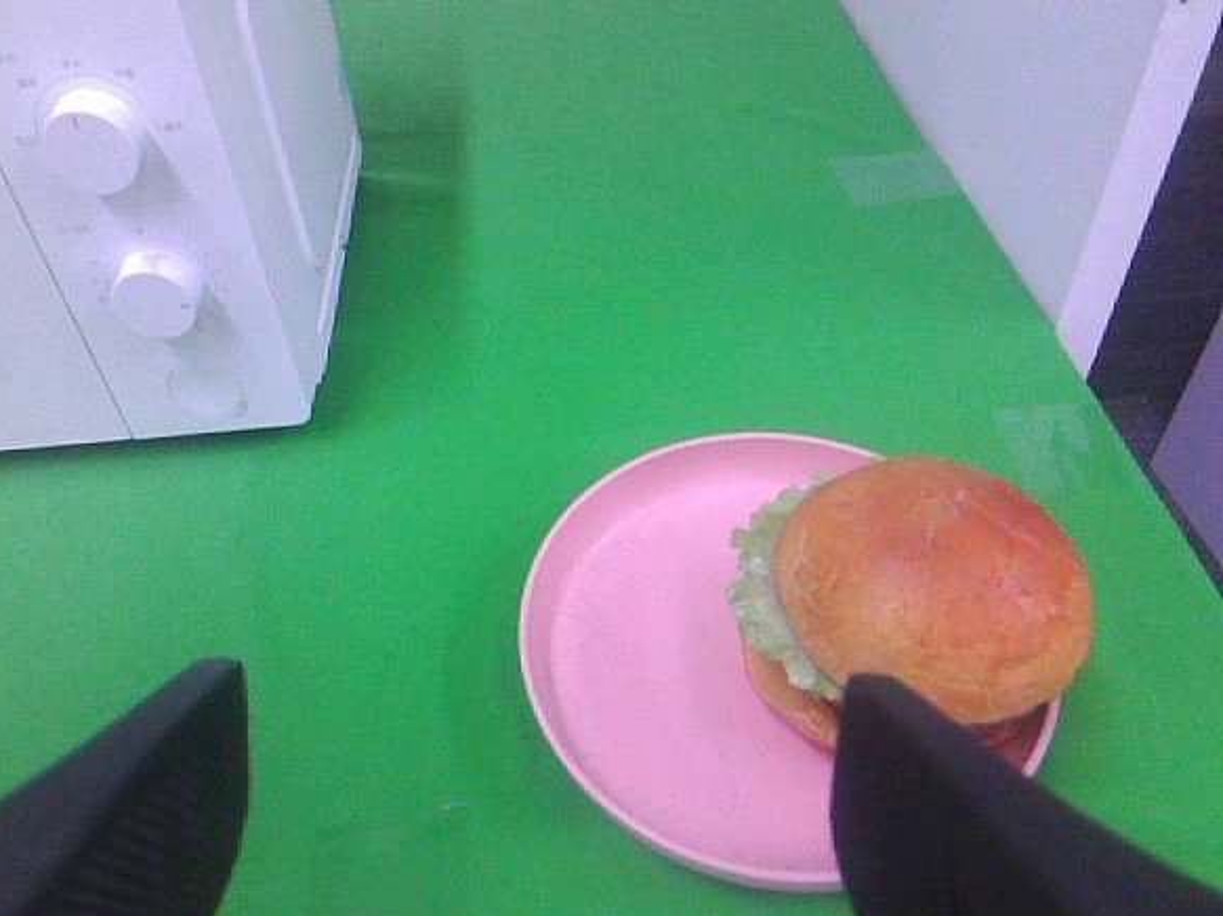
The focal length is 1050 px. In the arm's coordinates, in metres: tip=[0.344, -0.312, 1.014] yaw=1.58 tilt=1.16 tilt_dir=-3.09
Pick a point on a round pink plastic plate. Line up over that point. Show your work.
Round pink plastic plate: pixel (635, 654)
Going straight down, the gripper lands: below the image
Offset right in the image ≈ 0.020 m
Offset up in the image ≈ 0.193 m
Image right, in the arm's axes = (cos(yaw), sin(yaw)) = (cos(1.58), sin(1.58)) = (-0.009, 1.000)
Image up, in the arm's axes = (-sin(yaw), cos(yaw)) = (-1.000, -0.009)
Move = offset right · image right + offset up · image up = 0.020 · (-0.009, 1.000) + 0.193 · (-1.000, -0.009) = (-0.193, 0.018) m
Target = tip + move = (0.344, -0.312) + (-0.193, 0.018) = (0.151, -0.294) m
Distance to move = √((-0.193)² + 0.018²) = 0.194 m
Lined up already (within 0.02 m)? 0.194 ≥ 0.02, so no
